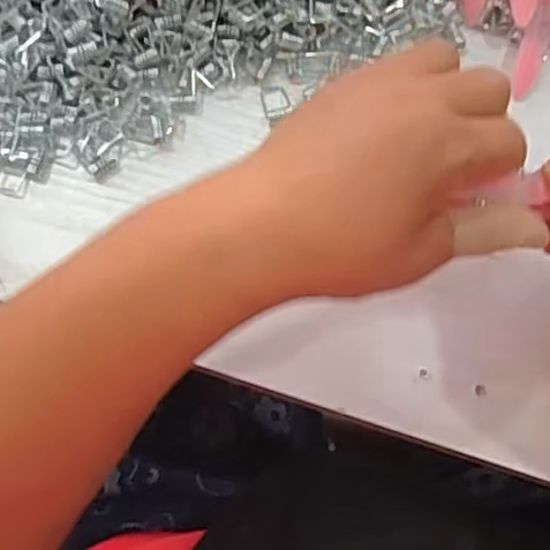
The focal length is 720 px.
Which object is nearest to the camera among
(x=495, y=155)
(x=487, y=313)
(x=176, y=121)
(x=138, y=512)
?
(x=495, y=155)

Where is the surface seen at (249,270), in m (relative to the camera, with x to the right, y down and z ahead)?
(-0.008, -0.002, 0.242)

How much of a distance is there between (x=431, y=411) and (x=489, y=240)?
0.099 m

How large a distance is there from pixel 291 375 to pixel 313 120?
0.134m

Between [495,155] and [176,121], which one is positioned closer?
[495,155]

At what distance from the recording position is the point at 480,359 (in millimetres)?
334

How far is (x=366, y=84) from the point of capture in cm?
24.9

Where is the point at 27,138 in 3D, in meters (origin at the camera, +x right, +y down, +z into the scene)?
(-0.124, -0.069, 0.369)

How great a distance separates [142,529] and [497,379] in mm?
239

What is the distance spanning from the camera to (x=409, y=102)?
24.2 cm

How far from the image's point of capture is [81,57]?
362mm

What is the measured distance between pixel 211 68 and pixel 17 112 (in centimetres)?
10.0

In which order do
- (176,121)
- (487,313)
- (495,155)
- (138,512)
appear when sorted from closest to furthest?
(495,155)
(487,313)
(176,121)
(138,512)

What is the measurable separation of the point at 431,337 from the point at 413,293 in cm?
2.2

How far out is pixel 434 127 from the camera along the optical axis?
0.238m

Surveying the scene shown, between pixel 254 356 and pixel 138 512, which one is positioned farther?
pixel 138 512

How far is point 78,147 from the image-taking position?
1.211 feet

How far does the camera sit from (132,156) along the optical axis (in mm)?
371

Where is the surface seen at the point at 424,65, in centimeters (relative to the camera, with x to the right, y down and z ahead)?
(5.5, -7.7, 25.4)

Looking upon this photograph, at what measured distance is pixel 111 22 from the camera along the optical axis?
36.4 cm

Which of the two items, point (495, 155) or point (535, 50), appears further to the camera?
point (535, 50)

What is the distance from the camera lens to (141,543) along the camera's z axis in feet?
1.441

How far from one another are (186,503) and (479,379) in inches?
8.23
